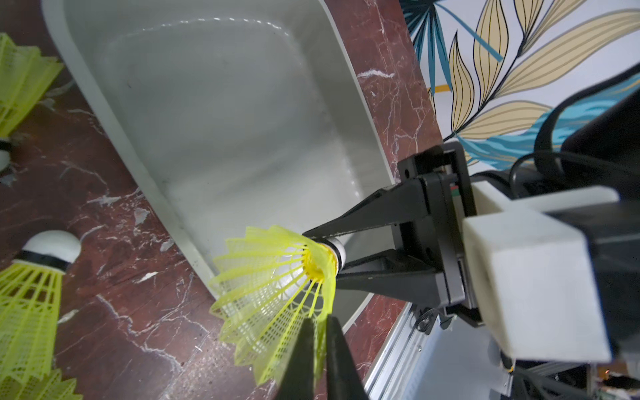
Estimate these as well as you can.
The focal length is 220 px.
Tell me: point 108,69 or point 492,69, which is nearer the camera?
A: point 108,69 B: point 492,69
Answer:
A
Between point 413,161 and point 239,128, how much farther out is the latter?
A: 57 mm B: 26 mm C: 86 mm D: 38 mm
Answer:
C
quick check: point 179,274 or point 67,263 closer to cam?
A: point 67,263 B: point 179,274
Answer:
A
